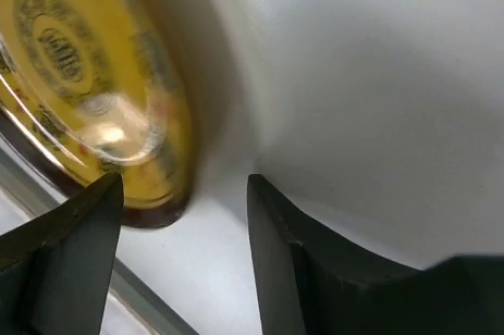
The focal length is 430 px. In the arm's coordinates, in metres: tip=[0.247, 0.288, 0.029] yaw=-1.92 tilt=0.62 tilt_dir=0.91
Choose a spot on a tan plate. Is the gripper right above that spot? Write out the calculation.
Tan plate: pixel (36, 22)
Spot straight below the gripper: (187, 177)
Offset right in the picture ≈ -0.072 m
Offset up in the picture ≈ 0.039 m
Picture right, in the arm's axes = (cos(yaw), sin(yaw)) = (cos(-1.92), sin(-1.92)) = (-0.342, -0.940)
Picture up, in the arm's axes = (-sin(yaw), cos(yaw)) = (0.940, -0.342)
Move = offset right * picture right + offset up * picture up = -0.072 * (-0.342, -0.940) + 0.039 * (0.940, -0.342) = (0.061, 0.054) m
Goal = tip + move = (0.247, 0.288) + (0.061, 0.054) = (0.308, 0.342) m
Length of the move = sqrt(0.061^2 + 0.054^2) = 0.081 m
Lined up (within 0.02 m)? 0.081 >= 0.02, so no
